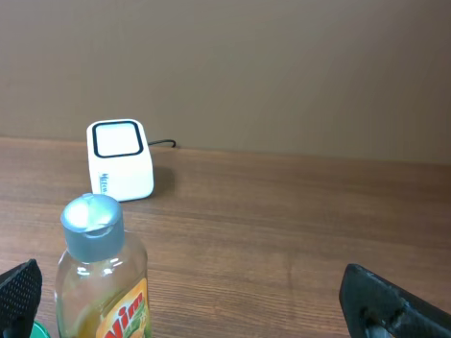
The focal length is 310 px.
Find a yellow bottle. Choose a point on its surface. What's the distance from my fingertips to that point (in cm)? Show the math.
Where the fingertips would meet: at (190, 278), depth ≈ 9.5 cm
Yellow bottle: at (101, 281), depth ≈ 16.2 cm
Ahead = object depth - fingertip depth = 16.2 - 9.5 = 6.7 cm
Right of the fingertips ≈ -4.7 cm
Down from the fingertips ≈ 2.7 cm
Total distance = sqrt(ahead^2 + right^2 + down^2) = sqrt(6.7^2 + (-4.7)^2 + 2.7^2) = 8.6 cm
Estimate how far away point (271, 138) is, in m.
0.601
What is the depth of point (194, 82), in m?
0.573
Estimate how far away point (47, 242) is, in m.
0.379
